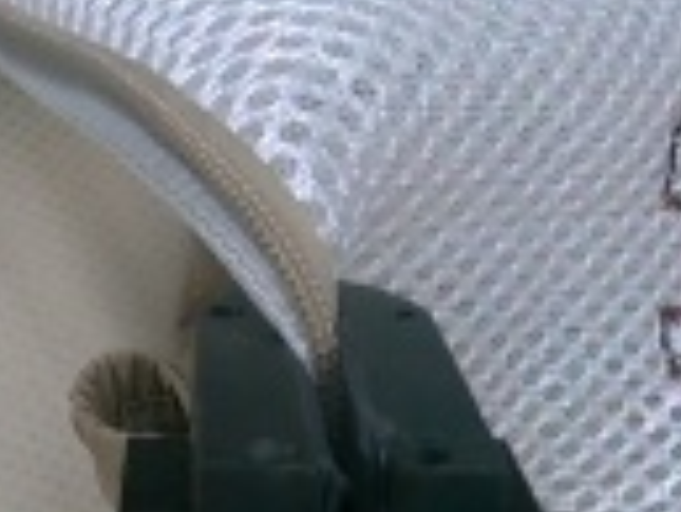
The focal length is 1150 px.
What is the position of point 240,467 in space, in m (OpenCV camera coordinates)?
(-0.007, 0.015, 0.078)

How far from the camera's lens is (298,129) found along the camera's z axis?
0.433 feet

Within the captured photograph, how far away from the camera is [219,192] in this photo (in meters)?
0.109

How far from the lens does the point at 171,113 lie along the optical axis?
0.115 metres

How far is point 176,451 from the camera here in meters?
0.092

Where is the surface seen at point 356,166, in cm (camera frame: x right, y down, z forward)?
(0.1, -1.0, 13.7)

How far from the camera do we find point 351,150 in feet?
0.447

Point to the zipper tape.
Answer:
[250,219]

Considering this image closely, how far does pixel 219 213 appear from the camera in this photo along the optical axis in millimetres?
110

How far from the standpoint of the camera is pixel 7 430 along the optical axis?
0.245 m

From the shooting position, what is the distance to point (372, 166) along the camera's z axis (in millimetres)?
139
